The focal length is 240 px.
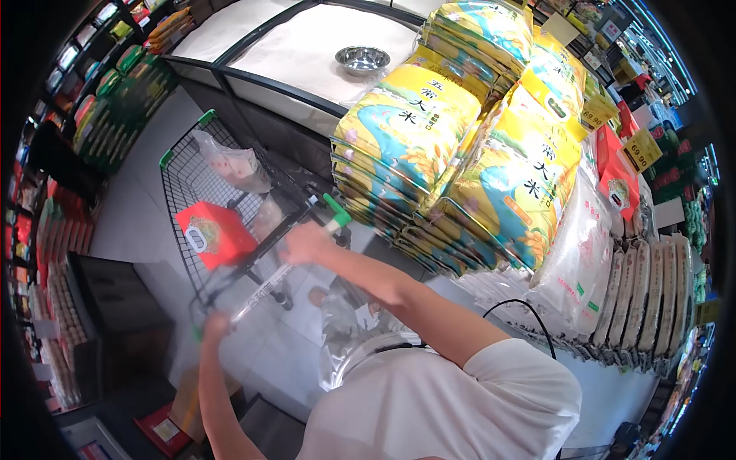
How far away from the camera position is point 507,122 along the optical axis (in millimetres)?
460

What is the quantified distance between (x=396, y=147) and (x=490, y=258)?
1.332 ft

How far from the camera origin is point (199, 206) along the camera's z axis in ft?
2.438

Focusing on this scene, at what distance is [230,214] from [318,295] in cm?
75.1

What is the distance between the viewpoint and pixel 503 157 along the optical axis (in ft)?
1.440

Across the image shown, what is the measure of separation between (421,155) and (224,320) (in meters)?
0.624

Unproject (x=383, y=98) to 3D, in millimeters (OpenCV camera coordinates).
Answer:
(47, -390, 572)

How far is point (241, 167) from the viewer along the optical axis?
0.750m

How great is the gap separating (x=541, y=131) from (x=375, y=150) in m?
0.446

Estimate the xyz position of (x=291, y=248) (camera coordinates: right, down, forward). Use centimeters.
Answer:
(-15.8, 2.0, 48.4)

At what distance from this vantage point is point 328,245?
0.470 m

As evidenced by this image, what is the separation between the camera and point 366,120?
0.558 metres

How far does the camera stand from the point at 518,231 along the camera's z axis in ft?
1.465

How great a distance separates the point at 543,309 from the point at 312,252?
893mm

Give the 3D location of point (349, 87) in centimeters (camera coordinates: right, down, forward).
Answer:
(-6.4, -58.5, 77.6)

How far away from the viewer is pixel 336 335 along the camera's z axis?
2.408ft

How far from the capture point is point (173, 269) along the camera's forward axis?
49.43 inches

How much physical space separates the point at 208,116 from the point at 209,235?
61.2 centimetres
